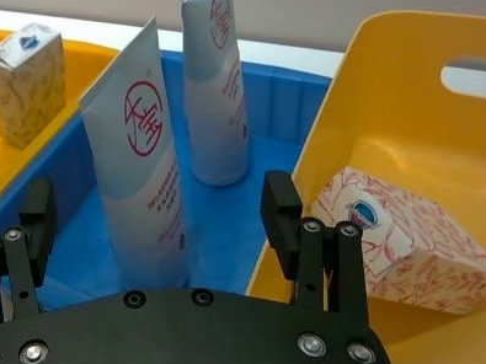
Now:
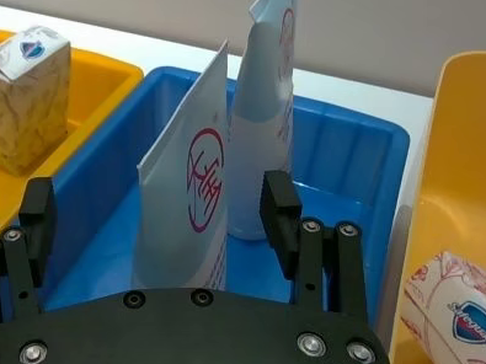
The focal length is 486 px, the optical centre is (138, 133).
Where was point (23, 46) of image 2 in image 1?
[22, 40]
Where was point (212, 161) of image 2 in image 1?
[150, 106]
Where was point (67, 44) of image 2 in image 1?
[58, 36]
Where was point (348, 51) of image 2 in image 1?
[311, 23]
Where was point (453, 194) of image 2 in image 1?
[393, 137]
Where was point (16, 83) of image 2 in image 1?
[18, 70]
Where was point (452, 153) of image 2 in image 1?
[385, 100]
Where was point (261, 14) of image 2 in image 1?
out of view
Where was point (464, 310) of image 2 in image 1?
[358, 208]
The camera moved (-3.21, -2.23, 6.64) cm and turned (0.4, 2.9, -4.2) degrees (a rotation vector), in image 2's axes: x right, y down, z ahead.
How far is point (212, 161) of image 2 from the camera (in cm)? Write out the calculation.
In image 1: (150, 106)
Lens distortion: small
With the camera's turn undone = (150, 106) rotated by (-0.4, -2.9, 4.2) degrees = (127, 109)
Parallax in x = 127 − 212 = -85 px
Pixels from centre = 127 − 138 = -11 px
Depth = (focal length × move right − pixels from centre × move ahead) ÷ parallax = (486 × (-3.21) − (-11) × 6.64) ÷ (-85) = (-1560.06 − (-73.04)) ÷ (-85) = -1487.02 ÷ (-85) = 17.5 cm
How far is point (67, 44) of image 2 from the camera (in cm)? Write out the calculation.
In image 1: (58, 36)
Lens distortion: small
With the camera's turn undone = (58, 36) rotated by (-0.4, -2.9, 4.2) degrees = (40, 32)
Parallax in x = 40 − 67 = -27 px
Pixels from centre = 40 − 138 = -98 px
Depth = (focal length × move right − pixels from centre × move ahead) ÷ parallax = (486 × (-3.21) − (-98) × 6.64) ÷ (-27) = (-1560.06 − (-650.72)) ÷ (-27) = -909.34 ÷ (-27) = 33.7 cm
